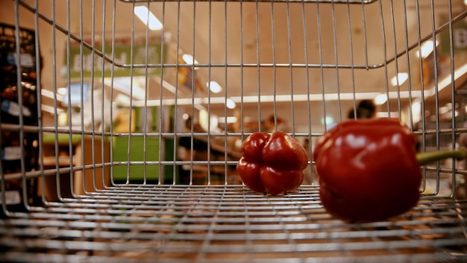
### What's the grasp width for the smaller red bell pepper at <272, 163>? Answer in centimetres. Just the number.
8.5

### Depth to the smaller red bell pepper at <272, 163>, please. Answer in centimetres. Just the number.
48.3

